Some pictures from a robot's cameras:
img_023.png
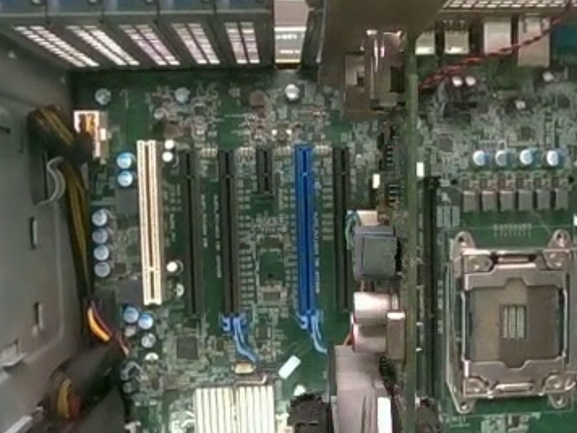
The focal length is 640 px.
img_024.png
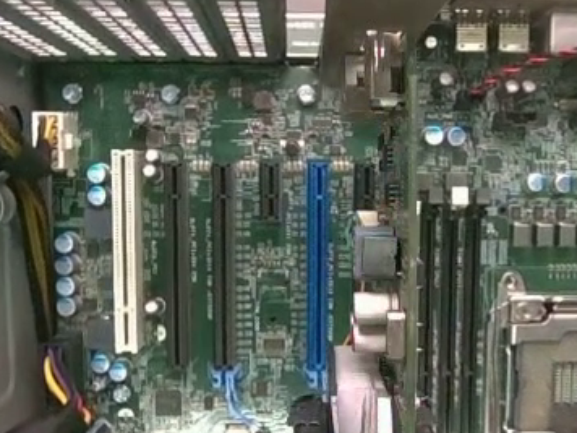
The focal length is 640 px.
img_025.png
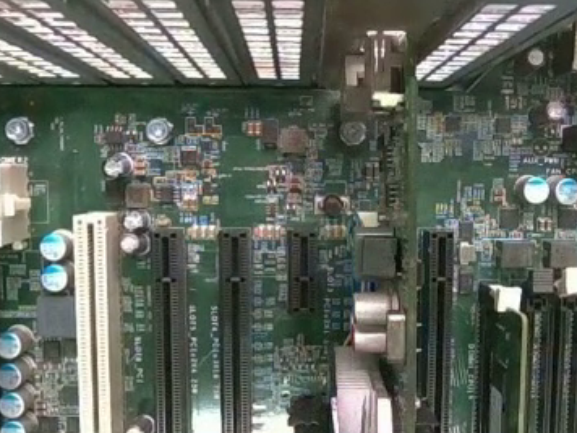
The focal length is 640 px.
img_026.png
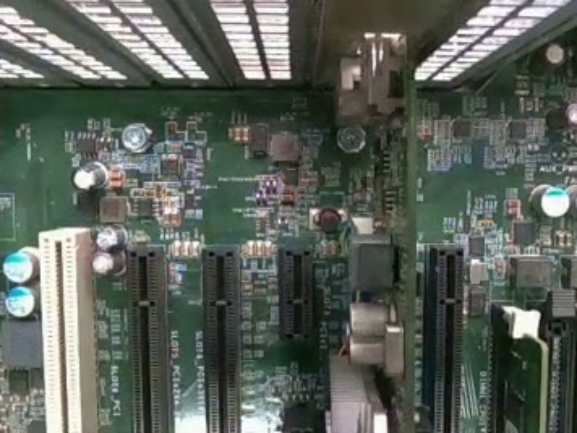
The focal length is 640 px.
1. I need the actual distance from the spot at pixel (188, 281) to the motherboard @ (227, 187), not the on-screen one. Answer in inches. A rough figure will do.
1
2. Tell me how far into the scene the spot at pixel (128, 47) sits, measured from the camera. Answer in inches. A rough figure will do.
5
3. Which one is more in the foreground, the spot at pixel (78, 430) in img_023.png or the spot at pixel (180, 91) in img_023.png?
spot at pixel (78, 430) in img_023.png
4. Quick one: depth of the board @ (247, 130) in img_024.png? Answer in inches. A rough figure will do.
11
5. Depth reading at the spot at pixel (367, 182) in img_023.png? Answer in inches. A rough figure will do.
14
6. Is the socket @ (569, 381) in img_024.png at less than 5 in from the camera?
no
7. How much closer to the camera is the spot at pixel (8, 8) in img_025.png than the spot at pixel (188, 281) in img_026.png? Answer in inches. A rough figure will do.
3
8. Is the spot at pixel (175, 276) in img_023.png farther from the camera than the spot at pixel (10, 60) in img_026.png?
yes
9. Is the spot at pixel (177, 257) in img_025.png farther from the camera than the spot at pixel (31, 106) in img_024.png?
no
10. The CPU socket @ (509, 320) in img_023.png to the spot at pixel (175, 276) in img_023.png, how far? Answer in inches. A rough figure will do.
7
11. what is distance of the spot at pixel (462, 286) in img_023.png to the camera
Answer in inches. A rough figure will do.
14
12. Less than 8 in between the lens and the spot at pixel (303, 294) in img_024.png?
no
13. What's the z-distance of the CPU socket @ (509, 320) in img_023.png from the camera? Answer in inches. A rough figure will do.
14
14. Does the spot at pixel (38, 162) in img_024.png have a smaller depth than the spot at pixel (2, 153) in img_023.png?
yes
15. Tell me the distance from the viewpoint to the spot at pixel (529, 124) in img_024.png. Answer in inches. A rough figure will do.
11
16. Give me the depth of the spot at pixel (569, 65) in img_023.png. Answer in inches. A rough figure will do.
14
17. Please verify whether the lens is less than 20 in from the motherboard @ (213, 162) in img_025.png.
yes
